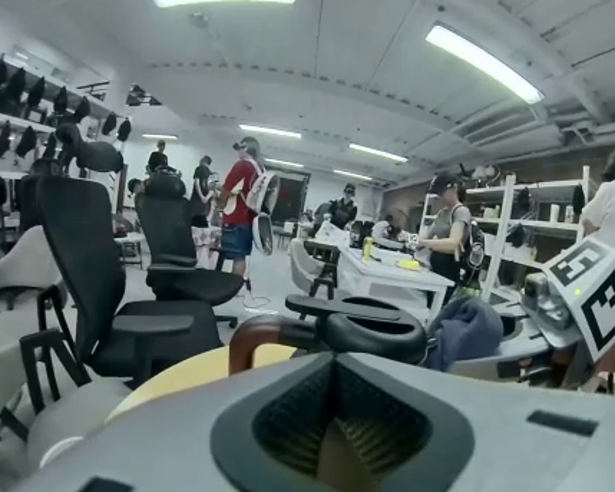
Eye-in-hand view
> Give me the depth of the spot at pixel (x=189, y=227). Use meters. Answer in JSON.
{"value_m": 1.66}
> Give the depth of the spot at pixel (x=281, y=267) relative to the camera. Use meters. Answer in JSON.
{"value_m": 3.98}
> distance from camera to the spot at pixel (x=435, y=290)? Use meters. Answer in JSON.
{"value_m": 1.14}
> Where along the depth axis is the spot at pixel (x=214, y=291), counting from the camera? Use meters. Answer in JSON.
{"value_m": 1.29}
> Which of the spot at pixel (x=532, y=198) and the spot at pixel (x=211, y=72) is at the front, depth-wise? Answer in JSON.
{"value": "spot at pixel (x=532, y=198)"}
